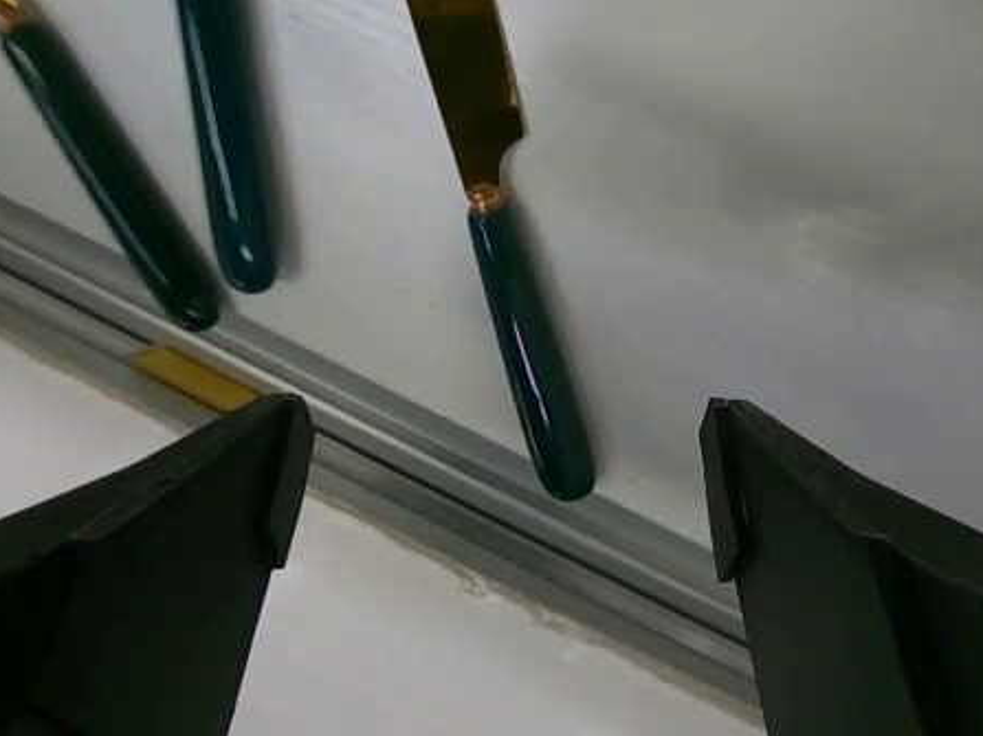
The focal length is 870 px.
Q: is the metal rail at x=473, y=513 left of the jaws
(Y/N)
A: Y
Q: how far is the metal rail at x=473, y=513 in front of gripper along the direction its pointing
Reply in plain English.
A: In the gripper's forward direction, the gap from the tips to the metal rail at x=473, y=513 measures 0.033 m.
